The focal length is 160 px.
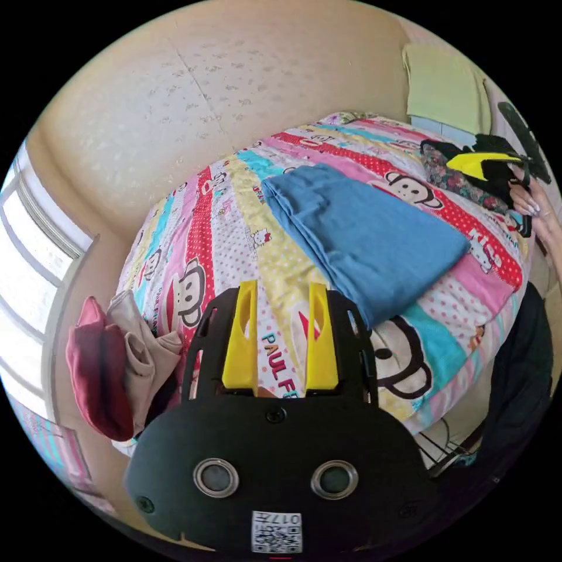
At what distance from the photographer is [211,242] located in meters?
0.530

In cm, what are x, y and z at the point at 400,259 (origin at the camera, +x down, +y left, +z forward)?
(-5.9, -24.7, 29.1)

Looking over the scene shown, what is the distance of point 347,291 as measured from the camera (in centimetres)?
28.1

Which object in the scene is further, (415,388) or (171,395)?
(171,395)

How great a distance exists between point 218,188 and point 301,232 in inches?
27.80

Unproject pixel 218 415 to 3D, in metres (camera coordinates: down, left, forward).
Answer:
(0.044, 0.022, 0.044)

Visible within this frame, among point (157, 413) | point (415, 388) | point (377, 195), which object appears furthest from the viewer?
point (377, 195)

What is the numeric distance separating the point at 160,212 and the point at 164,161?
50.8 cm

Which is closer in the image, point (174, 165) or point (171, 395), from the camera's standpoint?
point (171, 395)

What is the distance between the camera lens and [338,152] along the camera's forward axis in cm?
64.3

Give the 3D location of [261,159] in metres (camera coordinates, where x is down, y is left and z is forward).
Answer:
(-0.806, 0.133, 0.859)

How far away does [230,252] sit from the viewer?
468mm

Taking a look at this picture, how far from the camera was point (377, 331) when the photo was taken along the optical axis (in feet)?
0.805

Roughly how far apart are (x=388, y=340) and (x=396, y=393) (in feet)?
0.288

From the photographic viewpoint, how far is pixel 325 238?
0.363 meters

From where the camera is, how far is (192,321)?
1.324 feet

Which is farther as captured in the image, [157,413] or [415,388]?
[157,413]

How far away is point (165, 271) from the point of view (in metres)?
0.576

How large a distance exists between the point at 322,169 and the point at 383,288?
52.8cm

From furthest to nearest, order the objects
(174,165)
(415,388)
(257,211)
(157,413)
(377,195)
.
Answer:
(174,165) > (257,211) > (377,195) > (157,413) > (415,388)

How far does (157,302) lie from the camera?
49.6 centimetres

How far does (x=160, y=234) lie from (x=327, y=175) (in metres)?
0.944

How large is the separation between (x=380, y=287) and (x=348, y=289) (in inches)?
2.50
